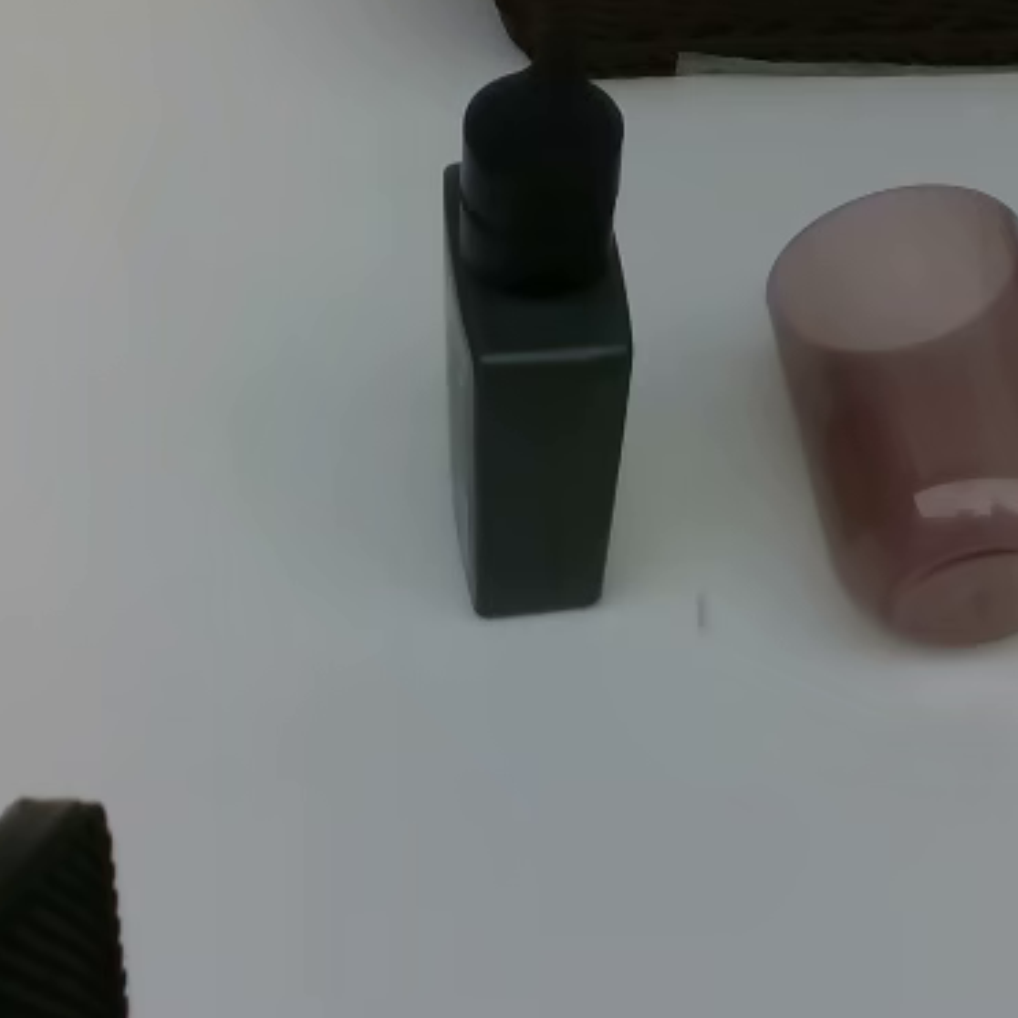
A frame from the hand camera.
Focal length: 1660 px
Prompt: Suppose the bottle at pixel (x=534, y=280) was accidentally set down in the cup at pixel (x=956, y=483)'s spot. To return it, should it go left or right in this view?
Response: Left.

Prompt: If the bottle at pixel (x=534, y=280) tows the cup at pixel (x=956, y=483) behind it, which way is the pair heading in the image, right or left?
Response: Left.

